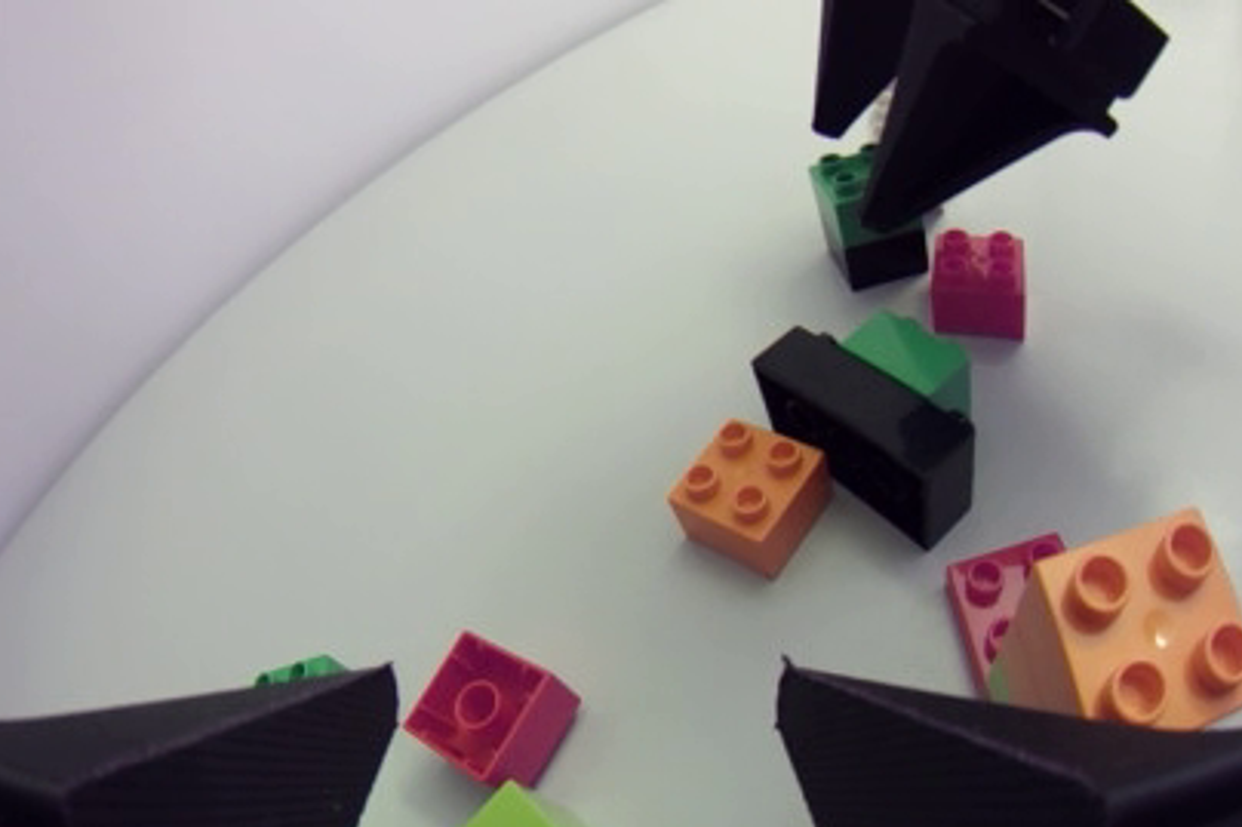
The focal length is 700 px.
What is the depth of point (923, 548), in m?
0.17
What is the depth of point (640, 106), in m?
0.41
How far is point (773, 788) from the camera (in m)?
0.15
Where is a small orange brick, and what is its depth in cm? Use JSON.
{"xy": [754, 490], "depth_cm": 17.3}
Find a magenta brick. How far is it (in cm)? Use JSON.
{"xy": [496, 708], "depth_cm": 16.6}
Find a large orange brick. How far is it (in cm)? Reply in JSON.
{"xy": [1129, 647], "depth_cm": 7.1}
